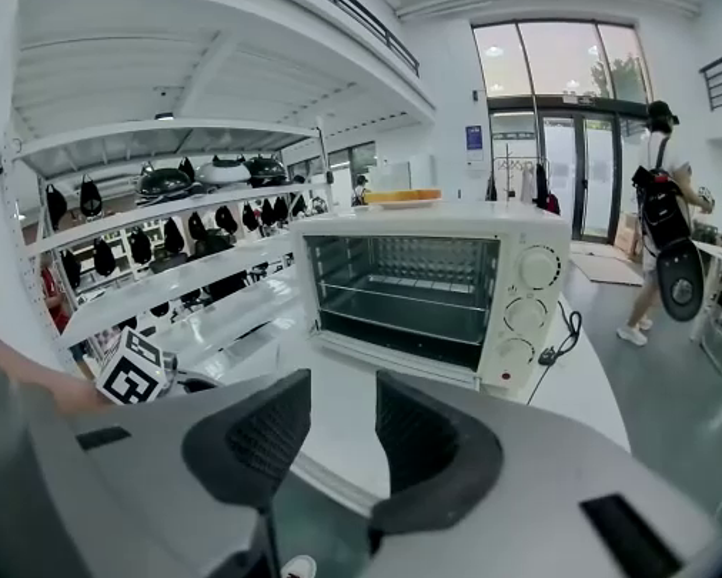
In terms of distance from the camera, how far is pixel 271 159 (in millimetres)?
1284

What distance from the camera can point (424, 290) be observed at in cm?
51.5

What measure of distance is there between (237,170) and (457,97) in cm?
423.8

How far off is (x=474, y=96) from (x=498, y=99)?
18.38 inches

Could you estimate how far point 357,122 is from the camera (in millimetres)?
3712

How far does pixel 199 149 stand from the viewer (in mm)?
1100

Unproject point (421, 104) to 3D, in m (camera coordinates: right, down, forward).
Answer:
(1.053, -2.992, 2.763)

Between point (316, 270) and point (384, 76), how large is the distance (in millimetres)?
2815

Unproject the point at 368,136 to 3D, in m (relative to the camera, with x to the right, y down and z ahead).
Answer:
(0.212, -3.357, 4.072)

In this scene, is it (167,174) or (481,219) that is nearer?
(481,219)

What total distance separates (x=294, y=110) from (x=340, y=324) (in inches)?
150.01

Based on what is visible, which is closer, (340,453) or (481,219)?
(481,219)

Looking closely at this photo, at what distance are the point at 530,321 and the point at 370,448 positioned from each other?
0.258 metres

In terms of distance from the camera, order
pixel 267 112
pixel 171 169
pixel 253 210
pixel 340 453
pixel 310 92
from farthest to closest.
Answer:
1. pixel 267 112
2. pixel 310 92
3. pixel 253 210
4. pixel 171 169
5. pixel 340 453

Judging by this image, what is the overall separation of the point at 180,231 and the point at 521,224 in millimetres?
1873

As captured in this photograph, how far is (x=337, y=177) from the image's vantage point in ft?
16.277

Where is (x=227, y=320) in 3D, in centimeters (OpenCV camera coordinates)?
(-90.2, 23.0, 131.9)

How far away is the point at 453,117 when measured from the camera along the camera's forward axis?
10.337ft

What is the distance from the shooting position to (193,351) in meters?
1.032

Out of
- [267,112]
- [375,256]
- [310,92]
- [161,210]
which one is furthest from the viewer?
[267,112]

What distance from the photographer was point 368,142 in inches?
164.12

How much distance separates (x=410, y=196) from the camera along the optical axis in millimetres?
348

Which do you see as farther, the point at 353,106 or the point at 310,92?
the point at 353,106
